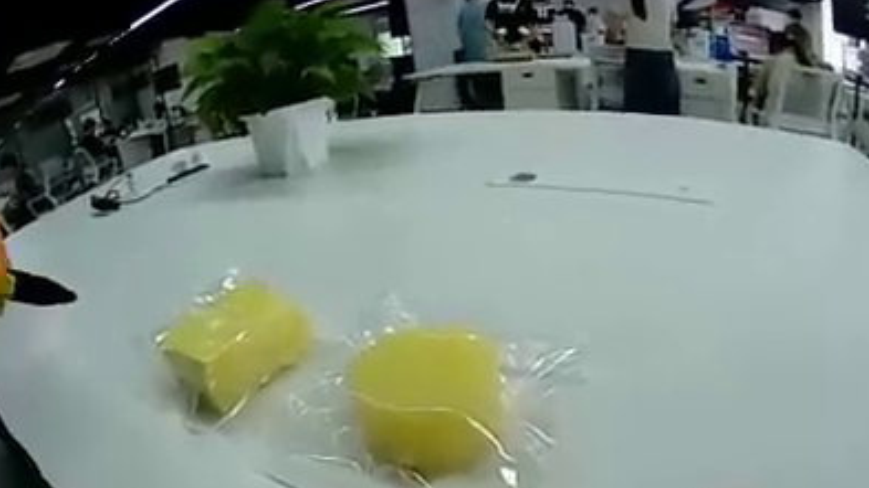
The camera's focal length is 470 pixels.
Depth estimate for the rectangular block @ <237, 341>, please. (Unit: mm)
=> ~289mm
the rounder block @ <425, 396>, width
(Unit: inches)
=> ~3.0in
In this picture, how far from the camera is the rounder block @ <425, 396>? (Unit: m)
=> ~0.215m
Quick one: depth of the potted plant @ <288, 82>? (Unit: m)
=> ~0.714m
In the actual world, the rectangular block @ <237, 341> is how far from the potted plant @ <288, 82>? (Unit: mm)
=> ~594mm
